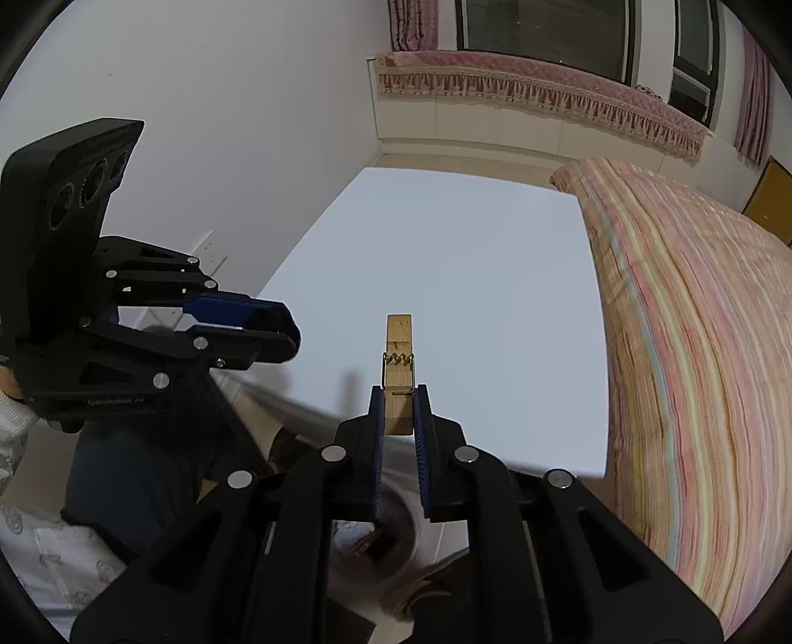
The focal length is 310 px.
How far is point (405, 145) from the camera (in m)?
1.542
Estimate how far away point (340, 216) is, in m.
0.378
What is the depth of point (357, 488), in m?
0.071
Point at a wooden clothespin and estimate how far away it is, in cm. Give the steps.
Location: (399, 367)
Opposite edges: (381, 375), (414, 375)
Span in pixels = 414 - 381 = 33 px
Physical span ~ 1.4 cm
Depth = focal length * physical span / span in pixels = 310 * 1.4 / 33 = 13.2 cm
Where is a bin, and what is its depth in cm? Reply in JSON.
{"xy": [391, 535], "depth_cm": 51.4}
